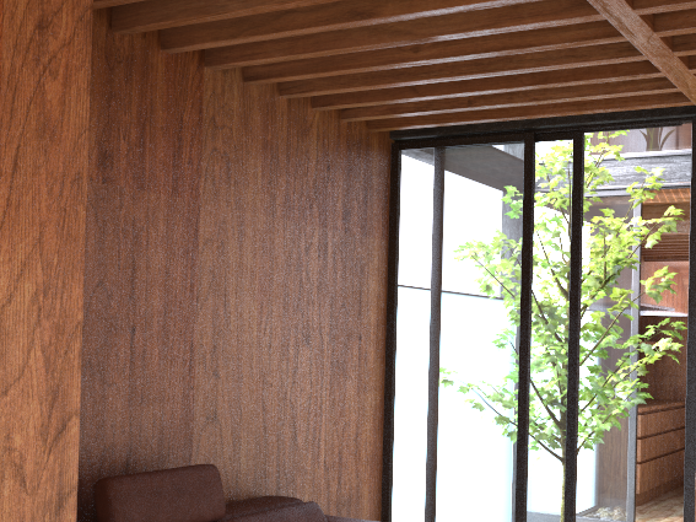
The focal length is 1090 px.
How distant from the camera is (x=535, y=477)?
533 centimetres

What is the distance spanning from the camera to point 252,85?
4615 millimetres

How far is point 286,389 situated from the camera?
190 inches

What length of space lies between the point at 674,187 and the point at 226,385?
12.7 feet

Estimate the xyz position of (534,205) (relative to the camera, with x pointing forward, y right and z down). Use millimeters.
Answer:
(5444, 913, -268)

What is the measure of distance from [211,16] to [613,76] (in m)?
1.68

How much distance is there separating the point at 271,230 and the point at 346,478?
1.37 metres

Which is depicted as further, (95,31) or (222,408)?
(222,408)

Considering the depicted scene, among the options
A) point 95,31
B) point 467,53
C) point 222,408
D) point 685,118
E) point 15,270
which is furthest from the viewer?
point 685,118

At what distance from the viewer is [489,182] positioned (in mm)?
5516

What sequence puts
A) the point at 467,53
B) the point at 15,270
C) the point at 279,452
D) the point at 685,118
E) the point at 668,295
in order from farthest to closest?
the point at 668,295, the point at 685,118, the point at 279,452, the point at 467,53, the point at 15,270

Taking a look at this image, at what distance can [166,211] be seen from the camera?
4084 millimetres

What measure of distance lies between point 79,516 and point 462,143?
287cm

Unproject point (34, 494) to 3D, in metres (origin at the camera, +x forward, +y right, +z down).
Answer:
(2.30, -0.68, 0.51)

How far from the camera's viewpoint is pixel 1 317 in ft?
7.33

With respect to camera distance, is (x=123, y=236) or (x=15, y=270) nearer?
(x=15, y=270)

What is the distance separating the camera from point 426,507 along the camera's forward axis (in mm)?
5535

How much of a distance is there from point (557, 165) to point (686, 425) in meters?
1.37

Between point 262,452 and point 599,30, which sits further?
point 262,452

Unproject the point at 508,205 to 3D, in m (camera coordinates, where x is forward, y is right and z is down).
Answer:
(5.46, 0.79, -0.27)

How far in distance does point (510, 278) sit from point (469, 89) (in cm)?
113

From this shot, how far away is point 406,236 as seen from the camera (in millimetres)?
5710

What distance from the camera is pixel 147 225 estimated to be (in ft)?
13.1
